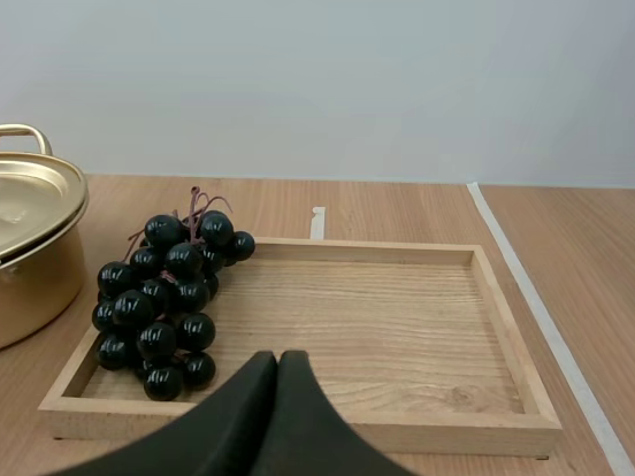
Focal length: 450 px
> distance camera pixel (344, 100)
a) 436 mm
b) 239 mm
a
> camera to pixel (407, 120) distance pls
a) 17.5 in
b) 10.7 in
a
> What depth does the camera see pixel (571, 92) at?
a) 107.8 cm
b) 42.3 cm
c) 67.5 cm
b
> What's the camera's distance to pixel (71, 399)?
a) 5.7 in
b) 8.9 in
b
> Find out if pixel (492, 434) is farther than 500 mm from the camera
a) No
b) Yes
a
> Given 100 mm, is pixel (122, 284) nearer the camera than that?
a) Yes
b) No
b
